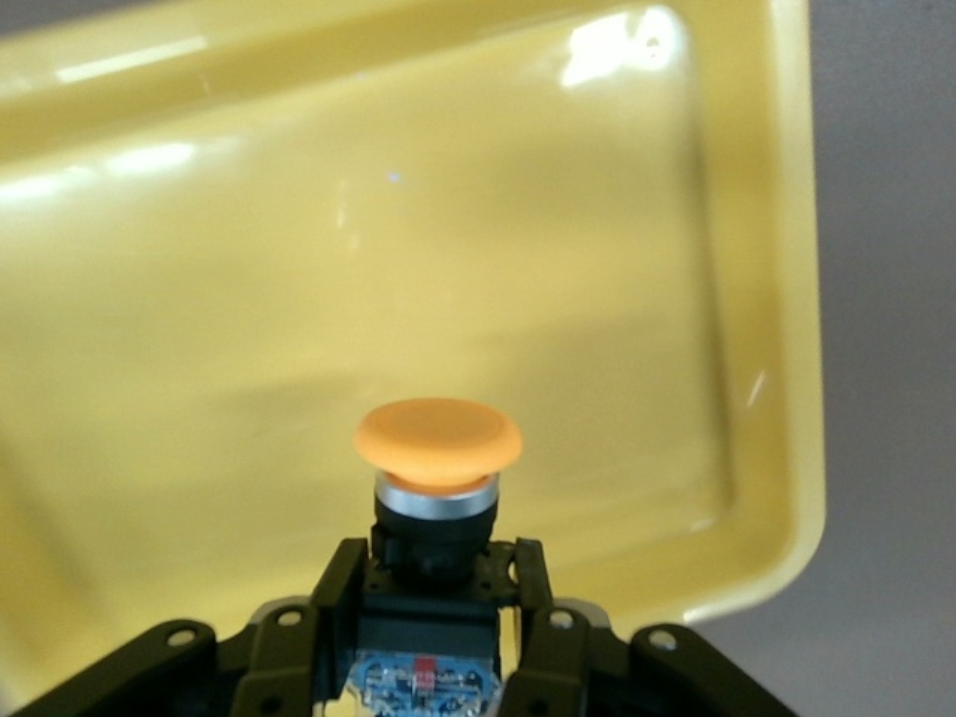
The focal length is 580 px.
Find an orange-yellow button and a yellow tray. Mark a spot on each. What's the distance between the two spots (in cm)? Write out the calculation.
Orange-yellow button: at (439, 444), depth ≈ 12.5 cm
Yellow tray: at (287, 215), depth ≈ 20.2 cm
Gap across the image ≈ 9.1 cm
Depth gap = 20.2 − 12.5 = 7.7 cm
Distance = √(gap across the image² + depth gap²) = √(9.1² + 7.7²) = 11.9 cm
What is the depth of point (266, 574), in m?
0.251
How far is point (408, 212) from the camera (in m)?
0.207
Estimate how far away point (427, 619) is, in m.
0.130
